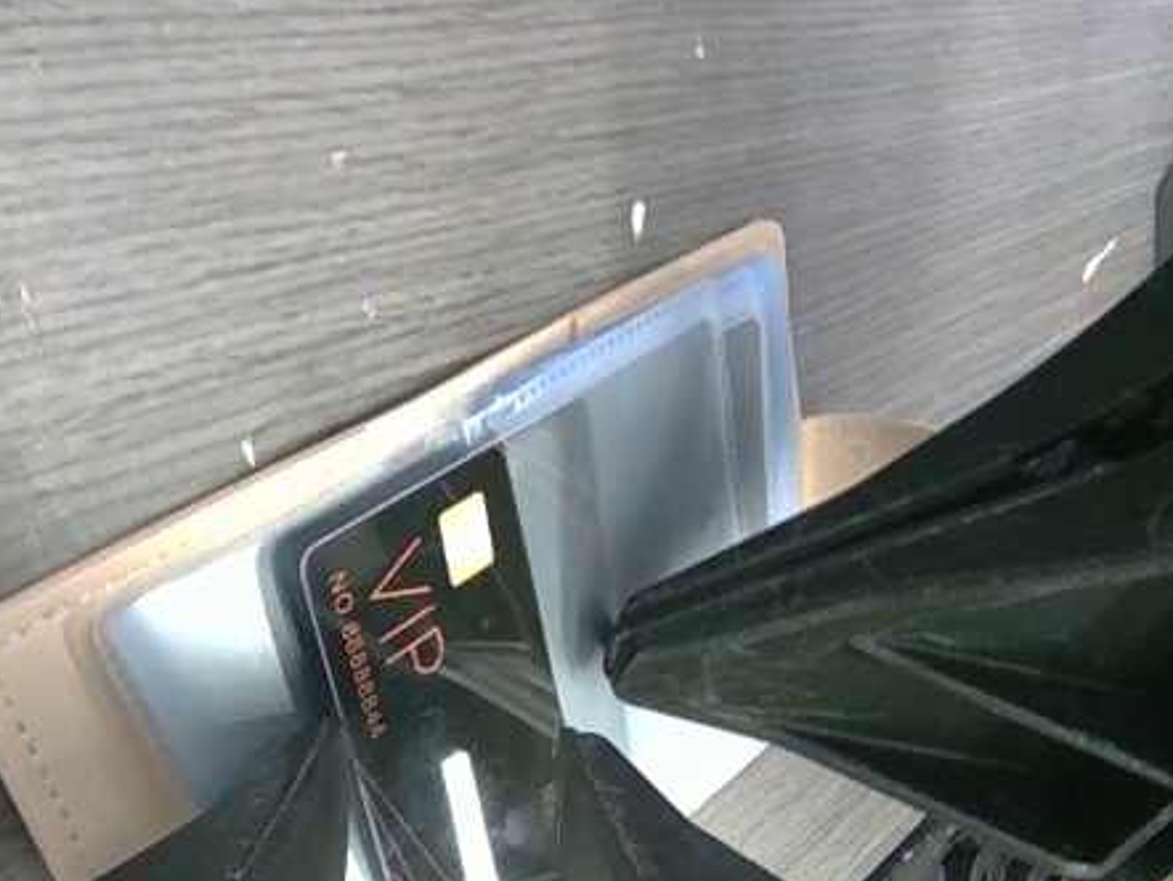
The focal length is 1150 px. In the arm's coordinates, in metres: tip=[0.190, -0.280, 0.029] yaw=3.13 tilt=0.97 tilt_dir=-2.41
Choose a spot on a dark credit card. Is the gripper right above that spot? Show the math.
Dark credit card: at (415, 577)
Spot straight below the gripper: (372, 729)
Error right in the picture ≈ 0.008 m
Error up in the picture ≈ 0.020 m
Picture right, in the arm's axes = (cos(yaw), sin(yaw)) = (cos(3.13), sin(3.13)) = (-1.000, 0.012)
Picture up, in the arm's axes = (-sin(yaw), cos(yaw)) = (-0.012, -1.000)
Move = error right × picture right + error up × picture up = 0.008 × (-1.000, 0.012) + 0.020 × (-0.012, -1.000) = (-0.008, -0.020) m
New position = tip + move = (0.190, -0.280) + (-0.008, -0.020) = (0.182, -0.300) m
Length of the move = √((-0.008)² + (-0.020)²) = 0.022 m
Lined up (within 0.02 m)? 0.022 ≥ 0.02, so no
